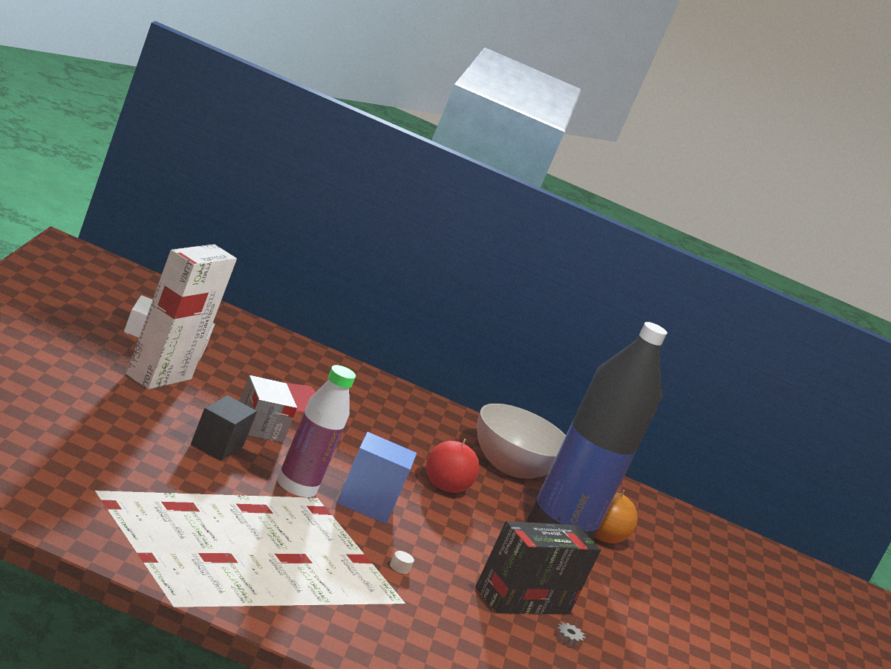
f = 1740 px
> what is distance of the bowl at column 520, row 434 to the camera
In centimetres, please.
~243 cm
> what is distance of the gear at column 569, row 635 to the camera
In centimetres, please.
~199 cm
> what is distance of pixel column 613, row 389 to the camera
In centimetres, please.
~213 cm
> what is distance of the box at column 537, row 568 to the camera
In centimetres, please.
~199 cm
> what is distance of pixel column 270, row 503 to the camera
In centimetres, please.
~202 cm
